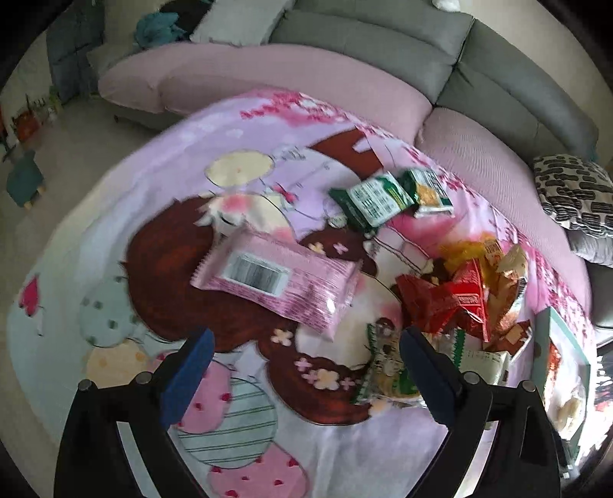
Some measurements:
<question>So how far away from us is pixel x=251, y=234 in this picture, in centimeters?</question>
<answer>Roughly 15.6 centimeters from the viewpoint.</answer>
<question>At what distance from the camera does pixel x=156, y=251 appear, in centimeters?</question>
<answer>It's 16.4 centimeters away.</answer>
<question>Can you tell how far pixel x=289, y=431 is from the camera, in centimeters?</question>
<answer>Close to 12.9 centimeters.</answer>
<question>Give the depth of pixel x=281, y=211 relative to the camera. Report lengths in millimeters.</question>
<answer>It's roughly 202 millimeters from the lens.</answer>
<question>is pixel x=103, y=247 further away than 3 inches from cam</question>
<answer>Yes.</answer>
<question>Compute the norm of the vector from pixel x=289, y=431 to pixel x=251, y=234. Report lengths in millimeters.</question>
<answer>138 millimeters</answer>
